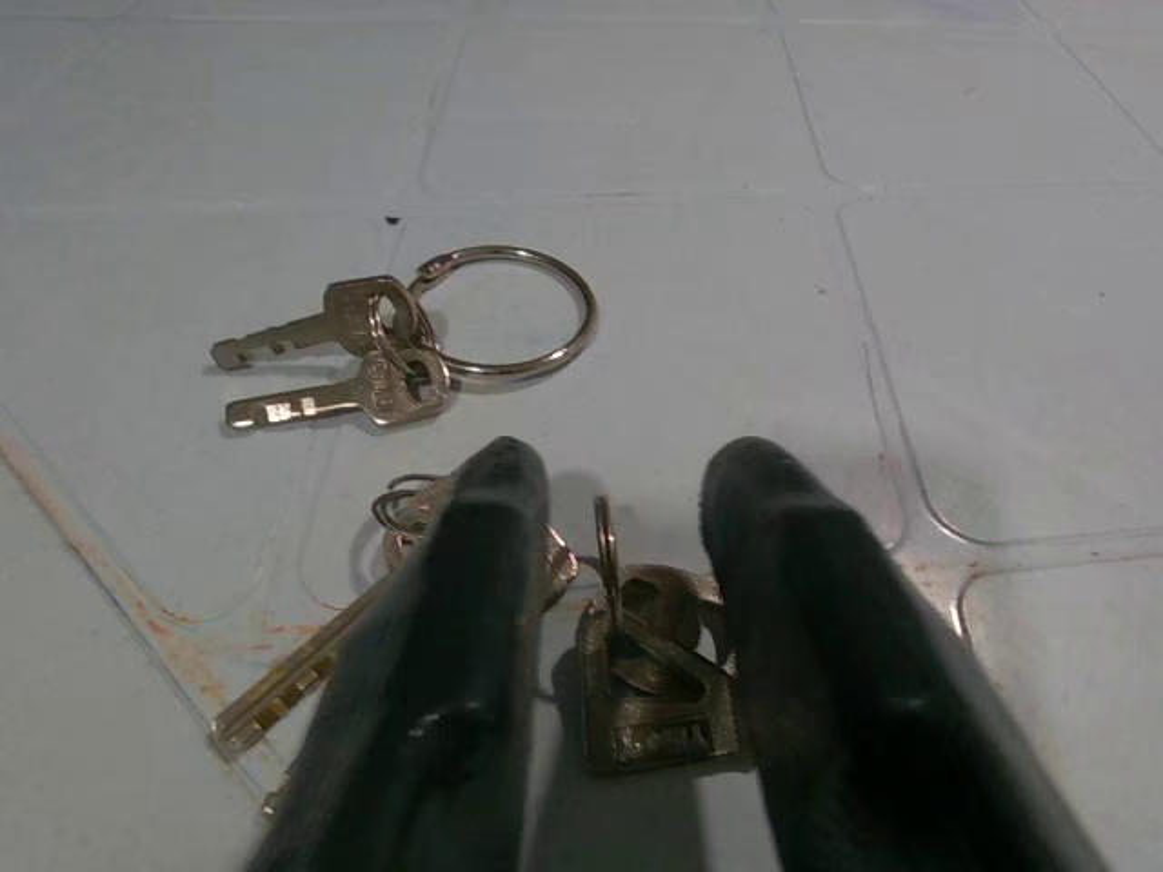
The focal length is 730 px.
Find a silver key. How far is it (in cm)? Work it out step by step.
Location: (349, 322)
Edges: (220, 368), (409, 296)
Size in the image = √((409 − 220)² + (368 − 296)²) = 202 px
Actual size ≈ 3.9 cm
Depth = focal length × actual size / size in the image = 730 × 3.9 / 202 = 14.1 cm
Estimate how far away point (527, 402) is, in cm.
13.7
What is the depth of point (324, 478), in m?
0.128
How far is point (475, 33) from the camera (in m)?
0.233
